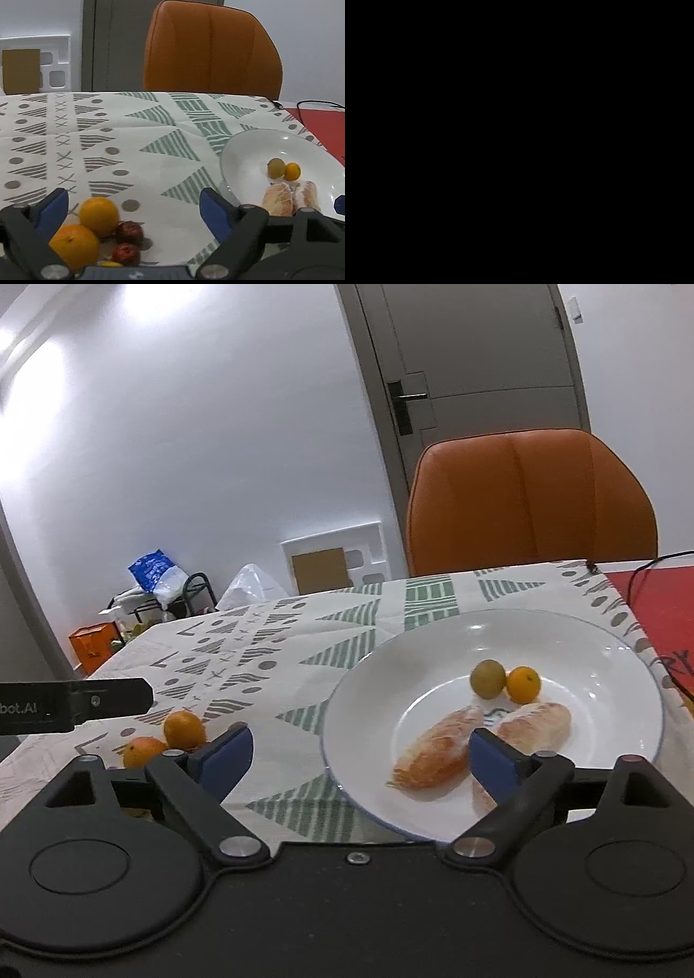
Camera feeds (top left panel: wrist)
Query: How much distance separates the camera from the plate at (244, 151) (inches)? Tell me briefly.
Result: 14.1 inches.
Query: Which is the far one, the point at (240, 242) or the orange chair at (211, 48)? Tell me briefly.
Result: Probably the orange chair at (211, 48).
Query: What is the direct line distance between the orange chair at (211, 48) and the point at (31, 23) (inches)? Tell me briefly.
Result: Roughly 45.5 inches in a straight line.
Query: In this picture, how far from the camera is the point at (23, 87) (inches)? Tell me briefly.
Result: That's 57.8 inches.
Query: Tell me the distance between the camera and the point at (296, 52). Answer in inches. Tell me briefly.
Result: It's 43.7 inches away.
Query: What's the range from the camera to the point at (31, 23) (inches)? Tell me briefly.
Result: I'd estimate 52.3 inches.
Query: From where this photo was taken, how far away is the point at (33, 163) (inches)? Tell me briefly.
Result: Depth: 11.8 inches.
